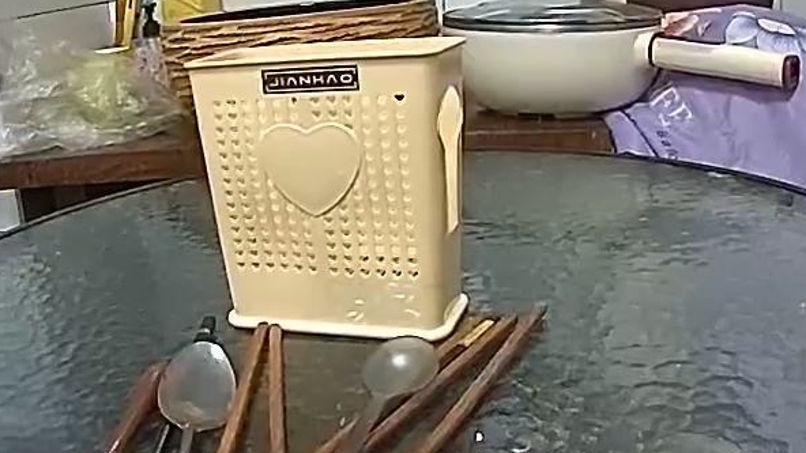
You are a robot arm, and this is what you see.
Operator: Which way should the camera pan to bring the white pot @ 560,57 to the middle of the frame: right or left?
Robot: Right
Operator: If the image were rotated by four quarter turns, would the long metal spoon @ 192,404 sit on the left or right?
Robot: Left
Operator: After a top-bottom mirror of this image, would the part of the white pot @ 560,57 sit in the right or left half?
Robot: Right
Operator: To protect a centred gripper from the long metal spoon @ 192,404, on which side should a bumper pad go, left or right?
Robot: Left
